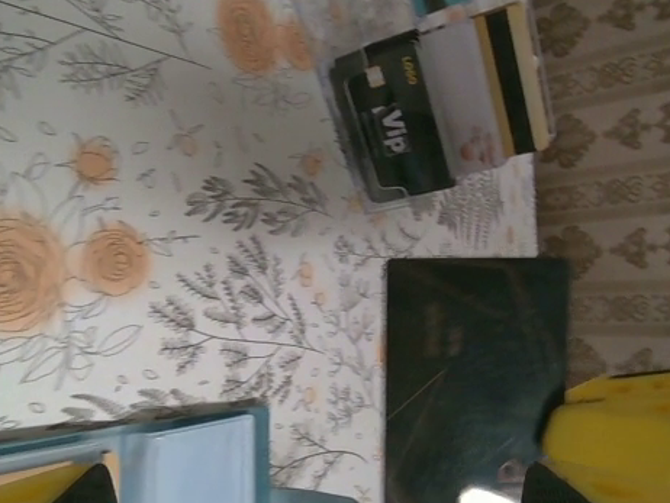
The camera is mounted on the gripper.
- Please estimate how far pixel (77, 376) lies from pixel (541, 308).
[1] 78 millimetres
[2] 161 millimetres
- 2
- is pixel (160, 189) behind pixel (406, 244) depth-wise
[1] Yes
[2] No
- 2
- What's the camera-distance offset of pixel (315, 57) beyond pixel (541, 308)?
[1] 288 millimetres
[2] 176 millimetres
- 2
